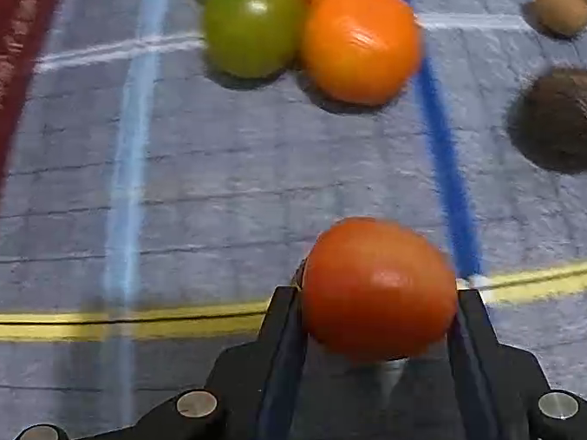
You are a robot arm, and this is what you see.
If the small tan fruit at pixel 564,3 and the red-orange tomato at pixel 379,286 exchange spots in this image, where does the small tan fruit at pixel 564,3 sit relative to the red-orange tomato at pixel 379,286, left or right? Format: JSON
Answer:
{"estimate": "left"}
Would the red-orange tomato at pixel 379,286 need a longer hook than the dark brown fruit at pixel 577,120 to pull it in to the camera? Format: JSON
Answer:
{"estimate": "no"}
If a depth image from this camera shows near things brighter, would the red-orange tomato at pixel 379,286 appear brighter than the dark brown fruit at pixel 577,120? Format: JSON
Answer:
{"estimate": "yes"}
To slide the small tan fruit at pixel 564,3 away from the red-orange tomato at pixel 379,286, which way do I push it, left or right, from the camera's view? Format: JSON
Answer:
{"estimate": "right"}
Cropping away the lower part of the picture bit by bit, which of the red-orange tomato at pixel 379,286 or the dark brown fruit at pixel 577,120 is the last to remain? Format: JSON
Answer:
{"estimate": "the dark brown fruit"}
